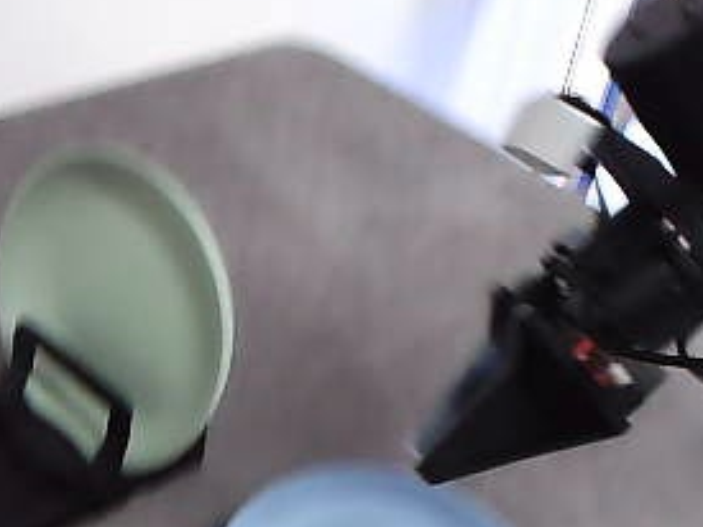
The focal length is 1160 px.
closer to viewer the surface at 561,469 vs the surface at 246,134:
surface at 561,469
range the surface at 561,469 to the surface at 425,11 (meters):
0.799
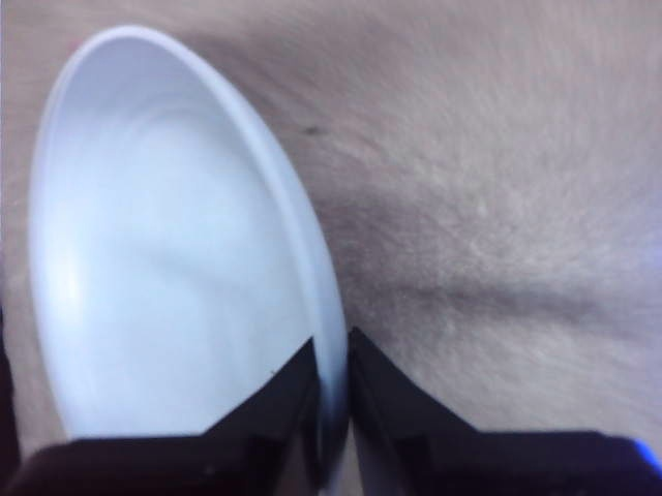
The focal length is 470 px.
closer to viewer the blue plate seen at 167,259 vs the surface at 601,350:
surface at 601,350
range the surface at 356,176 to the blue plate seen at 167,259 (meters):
0.085
